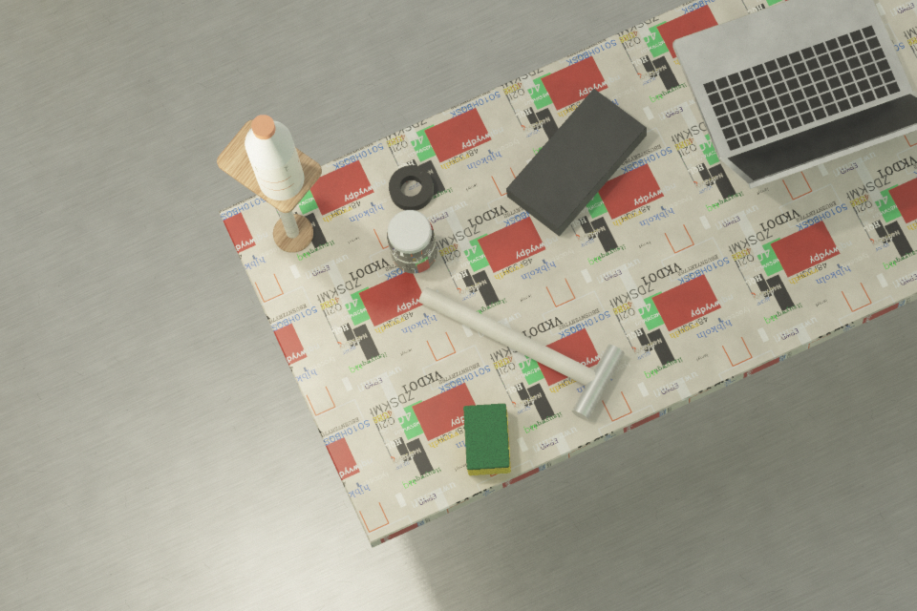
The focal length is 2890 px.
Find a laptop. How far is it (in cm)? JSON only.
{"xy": [797, 86], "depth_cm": 419.9}
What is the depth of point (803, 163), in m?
4.003
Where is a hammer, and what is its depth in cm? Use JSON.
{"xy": [535, 350], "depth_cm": 408.6}
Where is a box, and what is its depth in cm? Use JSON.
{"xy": [576, 161], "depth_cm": 416.1}
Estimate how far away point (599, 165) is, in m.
4.157
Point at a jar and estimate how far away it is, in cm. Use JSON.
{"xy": [412, 242], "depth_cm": 407.2}
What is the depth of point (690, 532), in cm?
479.3
